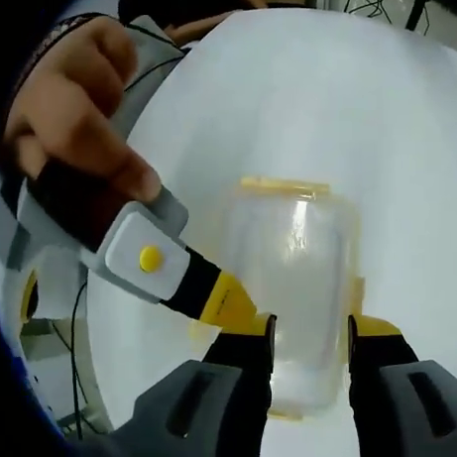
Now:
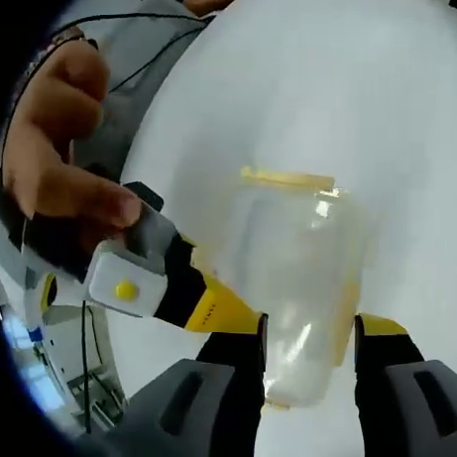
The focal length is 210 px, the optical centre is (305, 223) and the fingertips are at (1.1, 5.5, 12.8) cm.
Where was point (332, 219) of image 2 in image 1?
[327, 221]
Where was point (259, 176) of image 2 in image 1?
[257, 184]
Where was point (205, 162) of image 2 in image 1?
[201, 173]
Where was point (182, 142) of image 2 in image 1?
[177, 155]
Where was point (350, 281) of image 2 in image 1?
[346, 281]
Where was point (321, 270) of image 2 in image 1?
[318, 269]
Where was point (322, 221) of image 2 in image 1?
[317, 223]
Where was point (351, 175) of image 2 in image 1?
[337, 180]
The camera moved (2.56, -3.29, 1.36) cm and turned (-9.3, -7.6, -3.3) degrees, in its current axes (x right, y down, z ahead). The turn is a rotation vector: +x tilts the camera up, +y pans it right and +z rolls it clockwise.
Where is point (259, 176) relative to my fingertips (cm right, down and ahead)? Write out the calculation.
Same point in image 1: (257, 184)
Lens distortion: small
Without the rotation = (257, 184) rotated by (9.3, 7.6, 3.3) degrees = (288, 147)
Disparity in x = 288 - 259 = 29 px
Pixels from centre = 288 - 305 = -17 px
Depth = (focal length * move right - pixels from centre * move ahead) / disparity = (210 * 2.56 - (-17) * 1.36) / 29 = (537.6 - (-23.12)) / 29 = 560.72 / 29 = 19.3 cm
Right of the camera ≈ -4.4 cm
Down from the camera ≈ -4.5 cm
Offset = (right, down, depth) - fingertips = (-4.4, -4.5, 19.3) - (1.1, 5.5, 12.8) = (-5.5, -10.0, 6.5) cm
Would closing now pinch that exact spot? no
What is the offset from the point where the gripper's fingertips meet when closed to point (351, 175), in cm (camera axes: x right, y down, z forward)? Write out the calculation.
Same point in image 1: (337, 180)
Lens distortion: small
Without the rotation = (337, 180) rotated by (9.3, 7.6, 3.3) degrees = (372, 144)
Disparity in y = 144 - 175 = -31 px
Pixels from centre = 144 - 223 = -79 px
Depth = (focal length * move down - pixels from centre * move ahead) / disparity = (210 * (-3.29) - (-79) * 1.36) / (-31) = (-690.9 - (-107.44)) / (-31) = -583.46 / (-31) = 18.8 cm
Right of the camera ≈ 4.2 cm
Down from the camera ≈ -4.5 cm
Offset = (right, down, depth) - fingertips = (4.2, -4.5, 18.8) - (1.1, 5.5, 12.8) = (3.1, -10.0, 6.0) cm
Would closing now pinch that exact spot? no
